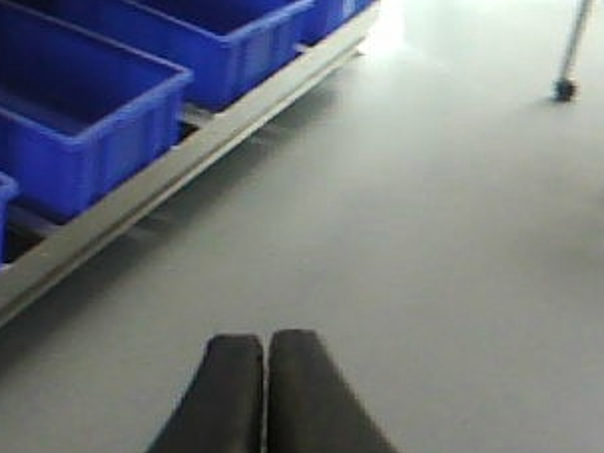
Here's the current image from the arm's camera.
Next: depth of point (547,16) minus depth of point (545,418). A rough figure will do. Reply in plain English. Something like 1.6 meters.
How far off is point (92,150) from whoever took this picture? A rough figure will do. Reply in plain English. 1.5 meters from the camera.
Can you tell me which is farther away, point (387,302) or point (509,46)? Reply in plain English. Point (509,46) is further away.
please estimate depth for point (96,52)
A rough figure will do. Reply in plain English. Approximately 1.8 meters.
